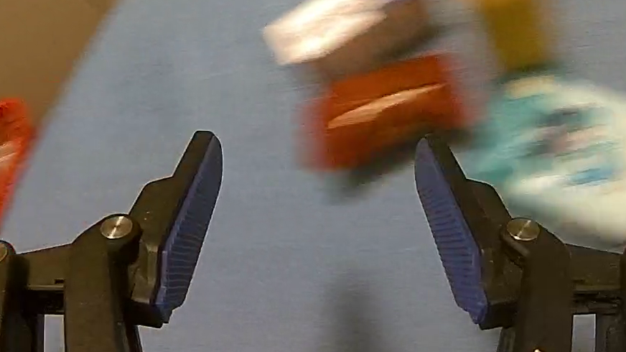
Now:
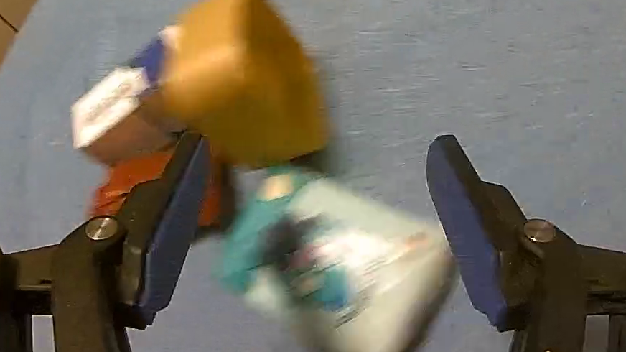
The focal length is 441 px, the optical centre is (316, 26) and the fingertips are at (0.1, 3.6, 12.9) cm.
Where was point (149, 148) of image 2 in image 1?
[377, 65]
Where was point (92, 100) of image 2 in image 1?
[297, 21]
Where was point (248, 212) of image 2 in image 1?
[496, 112]
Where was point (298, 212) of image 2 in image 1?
[560, 105]
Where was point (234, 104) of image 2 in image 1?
[512, 7]
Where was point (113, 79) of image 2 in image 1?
[325, 0]
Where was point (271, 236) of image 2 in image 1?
[533, 127]
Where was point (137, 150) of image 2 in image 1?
[362, 67]
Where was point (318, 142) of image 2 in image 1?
[542, 58]
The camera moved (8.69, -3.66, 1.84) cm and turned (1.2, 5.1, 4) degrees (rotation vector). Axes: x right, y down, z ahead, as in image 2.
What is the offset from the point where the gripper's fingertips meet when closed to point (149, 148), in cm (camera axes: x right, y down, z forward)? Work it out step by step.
Match in image 1: (377, 65)
Lens distortion: large, but it has little effect on this depth
Corrected for the turn = (377, 65) rotated by (-1.2, -5.1, -4) degrees = (340, 71)
Shift in x = 340 - 149 = 191 px
Pixels from centre = 340 - 316 = 24 px
Depth = (focal length × move right - pixels from centre × move ahead) / shift = (441 × 8.69 - 24 × 1.84) / 191 = (3832.29 - 44.16) / 191 = 3788.13 / 191 = 19.8 cm
Right of the camera ≈ -8.1 cm
Down from the camera ≈ 5.9 cm
Offset = (right, down, depth) - fingertips = (-8.1, 5.9, 19.8) - (0.1, 3.6, 12.9) = (-8.2, 2.3, 6.9) cm
Between the fingers? no
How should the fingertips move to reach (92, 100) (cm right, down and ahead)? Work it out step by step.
Match in image 1: (297, 21)
Lens distortion: too large to triangulate
Estimated depth ≈ 20.9 cm
Right of the camera ≈ -11.8 cm
Down from the camera ≈ 3.9 cm
Offset = (right, down, depth) - fingertips = (-11.8, 3.9, 20.9) - (0.1, 3.6, 12.9) = (-11.9, 0.3, 8.0) cm
Between the fingers? no
